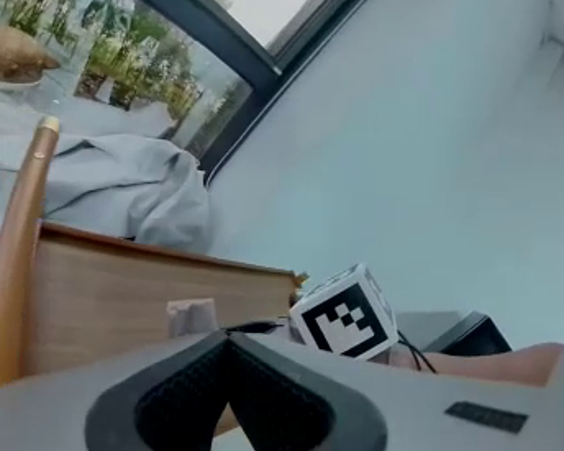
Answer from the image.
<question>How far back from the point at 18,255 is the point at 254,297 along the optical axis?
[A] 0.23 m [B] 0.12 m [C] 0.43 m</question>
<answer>C</answer>
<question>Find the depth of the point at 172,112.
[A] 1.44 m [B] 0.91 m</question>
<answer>B</answer>
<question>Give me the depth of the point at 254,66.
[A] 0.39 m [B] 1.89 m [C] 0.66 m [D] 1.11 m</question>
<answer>C</answer>
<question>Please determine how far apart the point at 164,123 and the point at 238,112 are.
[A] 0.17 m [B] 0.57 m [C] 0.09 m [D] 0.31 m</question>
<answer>D</answer>
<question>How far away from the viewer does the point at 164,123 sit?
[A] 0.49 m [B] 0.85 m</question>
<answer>B</answer>
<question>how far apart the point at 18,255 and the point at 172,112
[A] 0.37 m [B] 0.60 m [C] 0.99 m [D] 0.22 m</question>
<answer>C</answer>
